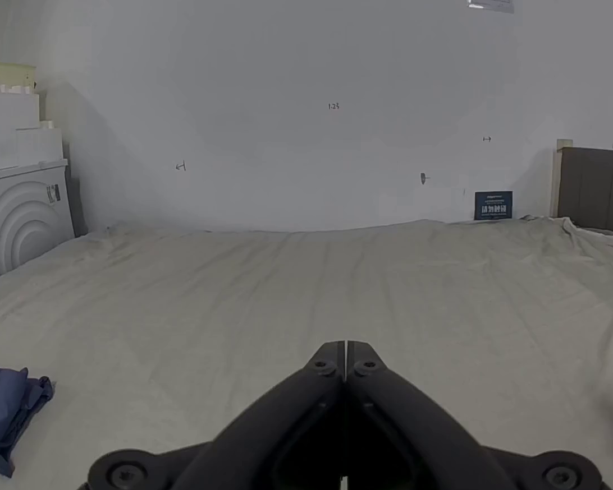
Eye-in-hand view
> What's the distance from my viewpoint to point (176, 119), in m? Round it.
1.18 m
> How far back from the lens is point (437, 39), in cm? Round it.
96 cm
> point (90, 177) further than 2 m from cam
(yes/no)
no
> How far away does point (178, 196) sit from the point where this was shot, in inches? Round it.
50 in
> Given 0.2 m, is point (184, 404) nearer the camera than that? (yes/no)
no
